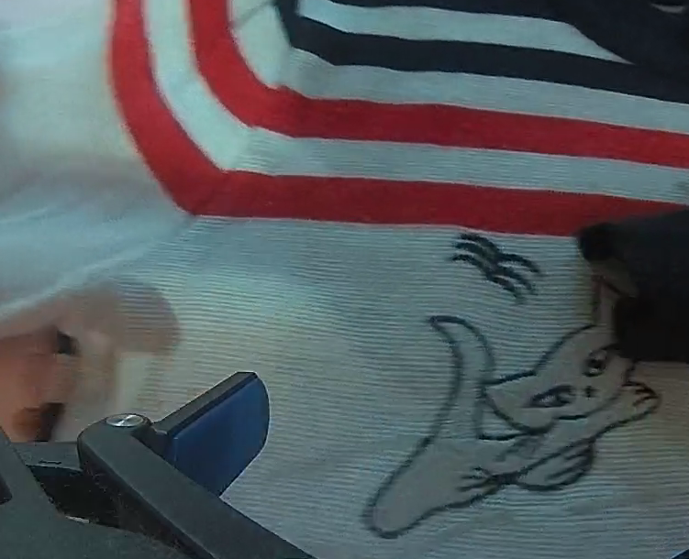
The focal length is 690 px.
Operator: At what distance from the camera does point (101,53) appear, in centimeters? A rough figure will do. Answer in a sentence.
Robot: Point (101,53) appears at a camera distance of 28 cm.
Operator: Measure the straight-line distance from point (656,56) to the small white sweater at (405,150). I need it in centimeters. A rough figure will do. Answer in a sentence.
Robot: The segment joining point (656,56) and the small white sweater at (405,150) has a length of 13 cm.
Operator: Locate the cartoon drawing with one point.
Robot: (524,425)
